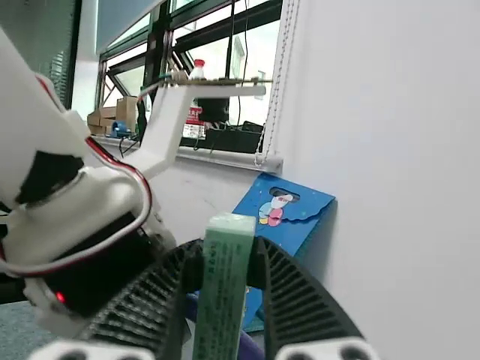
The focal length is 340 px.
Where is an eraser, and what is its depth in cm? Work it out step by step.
Location: (223, 292)
Edges: (201, 285), (245, 291)
Size in the image = √((245 − 201)² + (291 − 285)²) = 44 px
Physical size ≈ 1.6 cm
Depth = focal length × physical size / size in the image = 340 × 1.6 / 44 = 12.4 cm
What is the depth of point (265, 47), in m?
1.06
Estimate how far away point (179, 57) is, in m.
1.50
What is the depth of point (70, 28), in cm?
239.5
